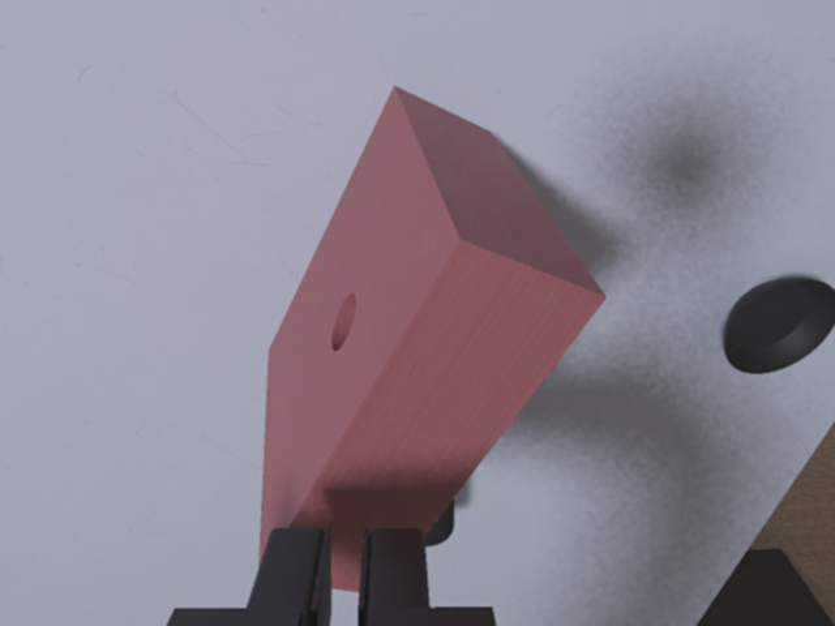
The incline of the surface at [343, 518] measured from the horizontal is 0°.
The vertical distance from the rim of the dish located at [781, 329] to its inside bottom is 1 centimeter.
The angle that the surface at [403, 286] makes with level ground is 90°.
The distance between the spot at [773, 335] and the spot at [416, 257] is 24 centimeters.
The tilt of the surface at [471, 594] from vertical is 90°.
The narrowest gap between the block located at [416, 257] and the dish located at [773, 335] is 14 centimeters.
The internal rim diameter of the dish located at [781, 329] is 5 centimeters.
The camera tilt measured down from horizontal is 53°.
